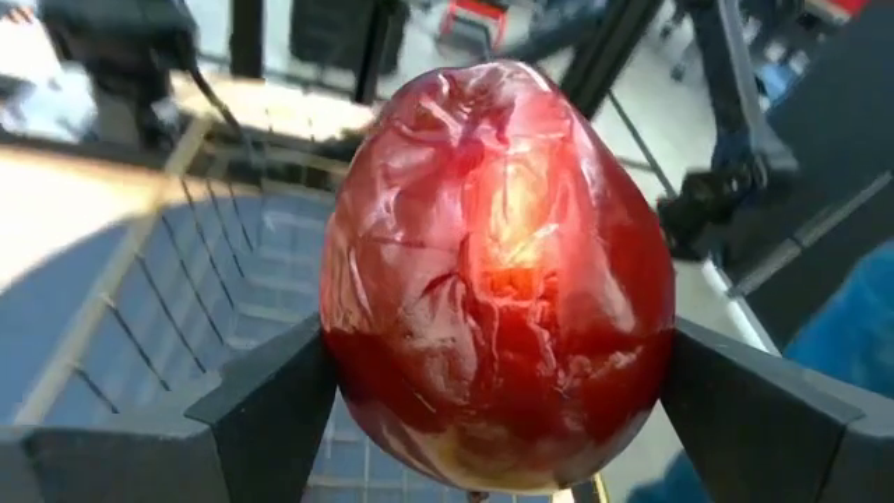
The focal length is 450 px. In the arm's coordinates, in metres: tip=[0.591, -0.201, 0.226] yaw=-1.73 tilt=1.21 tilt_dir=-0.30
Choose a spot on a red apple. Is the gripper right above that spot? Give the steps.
Red apple: pixel (496, 273)
Spot straight below the gripper: (492, 334)
Error right in the picture: about -0.015 m
Error up in the picture: about -0.016 m (measured parallel to the ground, though from here the point appears above the landing spot)
Picture right, in the arm's axes = (cos(yaw), sin(yaw)) = (cos(-1.73), sin(-1.73)) = (-0.159, -0.987)
Picture up, in the arm's axes = (-sin(yaw), cos(yaw)) = (0.987, -0.159)
Move = error right * picture right + error up * picture up = -0.015 * (-0.159, -0.987) + (-0.016) * (0.987, -0.159) = (-0.013, 0.017) m
New position = tip + move = (0.591, -0.201) + (-0.013, 0.017) = (0.578, -0.184) m
Distance to move = sqrt((-0.013)^2 + 0.017^2) = 0.021 m
Lined up (within 0.02 m)? 0.021 >= 0.02, so no
